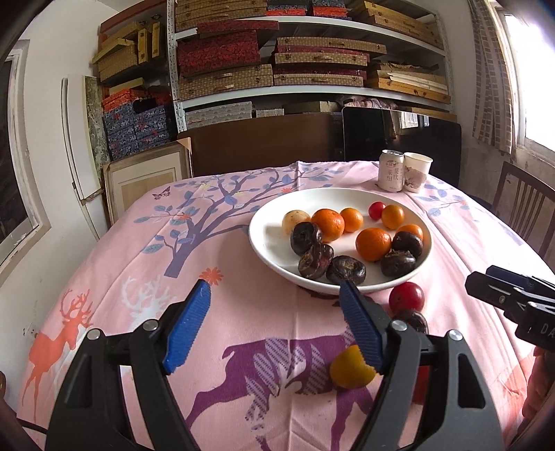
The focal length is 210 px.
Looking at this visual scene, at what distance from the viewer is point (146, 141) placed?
3.644 ft

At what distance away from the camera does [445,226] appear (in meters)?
0.294

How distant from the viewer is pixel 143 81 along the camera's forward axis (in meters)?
0.989

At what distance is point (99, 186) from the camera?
1.050 meters

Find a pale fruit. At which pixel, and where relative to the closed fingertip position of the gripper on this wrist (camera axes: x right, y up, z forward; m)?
(295, 221), offset (0.028, 0.045, 0.159)

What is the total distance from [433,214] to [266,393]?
0.402 meters

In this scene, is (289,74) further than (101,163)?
No

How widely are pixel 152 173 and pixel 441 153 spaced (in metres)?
1.830

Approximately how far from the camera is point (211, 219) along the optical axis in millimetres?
385

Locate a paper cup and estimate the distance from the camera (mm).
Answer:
(417, 172), 394 mm

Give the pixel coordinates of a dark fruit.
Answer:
(413, 320)

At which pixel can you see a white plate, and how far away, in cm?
[267, 239], 29.4 cm

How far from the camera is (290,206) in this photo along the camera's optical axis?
361 millimetres

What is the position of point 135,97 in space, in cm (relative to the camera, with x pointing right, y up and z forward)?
(-94.6, 89.1, 101.0)

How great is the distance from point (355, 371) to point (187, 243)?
29.7cm

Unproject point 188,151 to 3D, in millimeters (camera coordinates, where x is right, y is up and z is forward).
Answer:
(-476, 425, 1054)

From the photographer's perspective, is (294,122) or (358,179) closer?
(358,179)

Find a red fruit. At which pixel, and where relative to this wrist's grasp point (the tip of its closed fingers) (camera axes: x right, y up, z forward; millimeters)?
(407, 297), offset (125, -29, 35)

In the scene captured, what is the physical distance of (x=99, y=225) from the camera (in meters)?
1.065

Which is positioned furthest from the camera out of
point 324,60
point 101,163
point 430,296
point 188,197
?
point 101,163

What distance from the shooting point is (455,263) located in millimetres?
219

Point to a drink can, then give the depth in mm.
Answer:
(391,171), 412 mm

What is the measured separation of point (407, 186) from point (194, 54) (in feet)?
3.709
